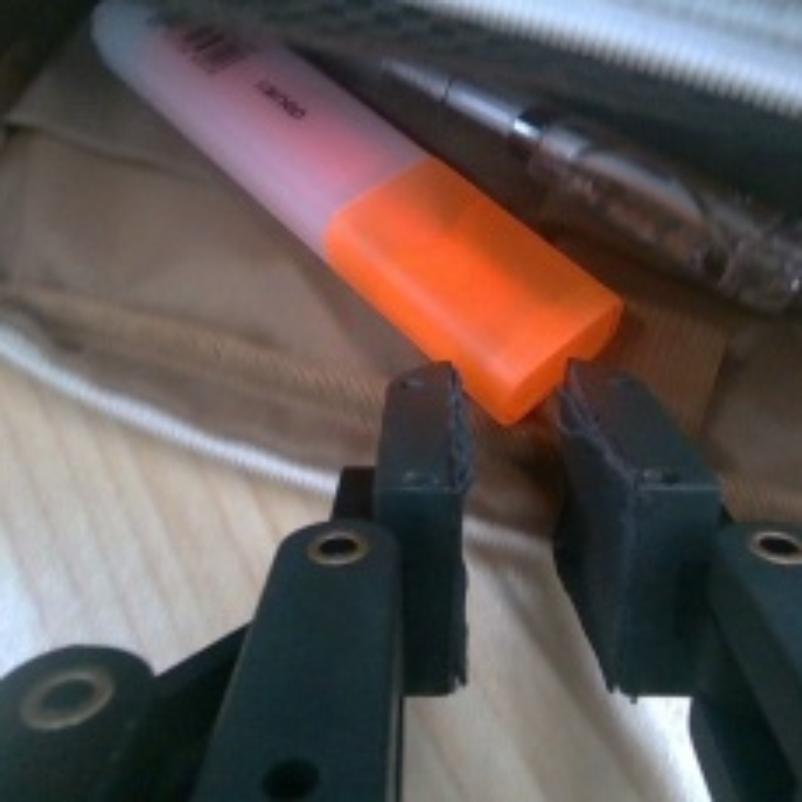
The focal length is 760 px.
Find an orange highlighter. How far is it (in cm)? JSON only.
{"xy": [488, 299], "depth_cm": 9.9}
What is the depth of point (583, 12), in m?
0.076
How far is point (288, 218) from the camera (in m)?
0.131
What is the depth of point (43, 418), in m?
0.134
